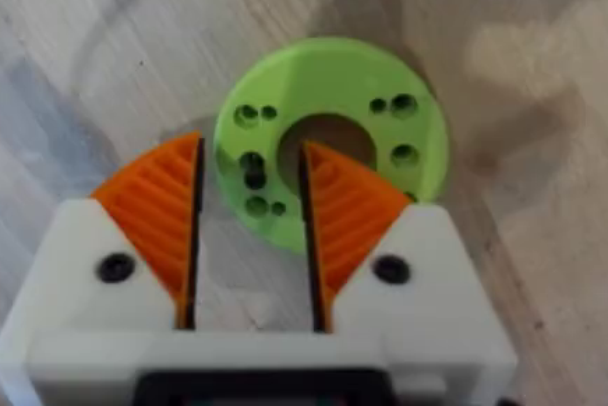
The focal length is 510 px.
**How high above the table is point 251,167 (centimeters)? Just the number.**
2.5

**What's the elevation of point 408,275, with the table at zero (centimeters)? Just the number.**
11.8

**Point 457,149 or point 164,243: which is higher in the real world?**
point 164,243

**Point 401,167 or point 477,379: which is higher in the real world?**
point 477,379

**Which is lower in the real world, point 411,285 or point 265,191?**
point 265,191

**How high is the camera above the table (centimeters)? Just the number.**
20.1

